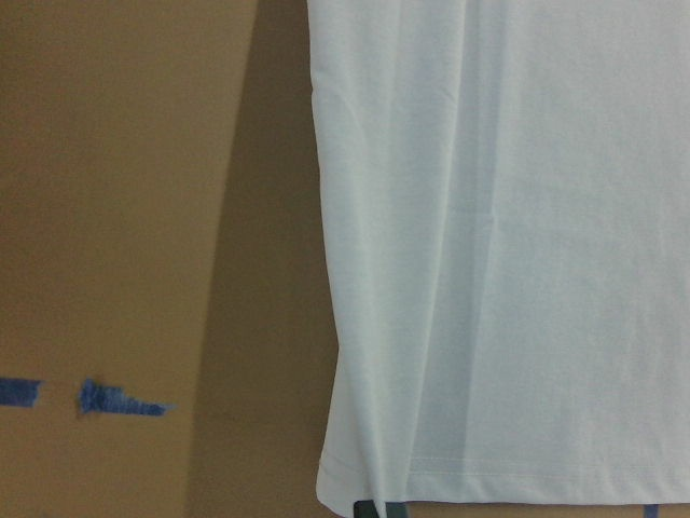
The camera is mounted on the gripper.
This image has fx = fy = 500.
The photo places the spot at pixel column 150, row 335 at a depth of 203 mm.
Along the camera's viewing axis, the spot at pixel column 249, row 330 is 214 mm out.
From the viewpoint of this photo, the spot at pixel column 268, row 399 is 215 mm away.
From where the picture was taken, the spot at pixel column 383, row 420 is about 189 mm away.
